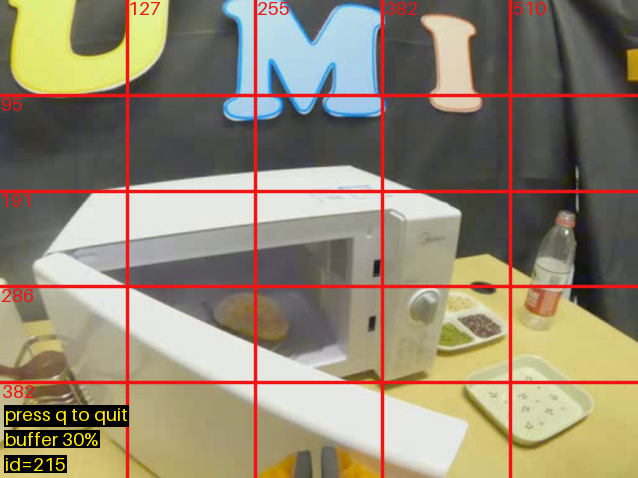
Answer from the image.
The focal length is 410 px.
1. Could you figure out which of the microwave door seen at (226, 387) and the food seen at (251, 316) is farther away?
In terms of distance to the camera, between the microwave door seen at (226, 387) and the food seen at (251, 316) the larger belongs to the food.
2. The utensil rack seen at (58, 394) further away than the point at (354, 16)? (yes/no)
No.
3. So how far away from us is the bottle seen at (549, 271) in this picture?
In this image, the depth of the bottle seen at (549, 271) is roughly 59.9 centimeters.
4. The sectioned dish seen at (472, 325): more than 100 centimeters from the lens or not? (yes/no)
No.
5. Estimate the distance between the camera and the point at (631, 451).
The camera sees the point at (631, 451) at a depth of 33.7 centimeters.
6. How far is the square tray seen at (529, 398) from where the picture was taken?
The square tray seen at (529, 398) appears at a camera distance of 48.2 centimeters.
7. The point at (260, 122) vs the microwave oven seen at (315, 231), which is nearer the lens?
Looking at the point at (260, 122) and the microwave oven seen at (315, 231), the camera sits closer to the microwave oven seen at (315, 231).
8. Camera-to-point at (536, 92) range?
In this image, the depth of the point at (536, 92) is roughly 96.2 centimeters.
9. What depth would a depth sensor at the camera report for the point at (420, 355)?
In camera coordinates, the point at (420, 355) has a depth of 50.5 centimeters.
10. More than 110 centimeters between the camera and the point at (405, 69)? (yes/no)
No.
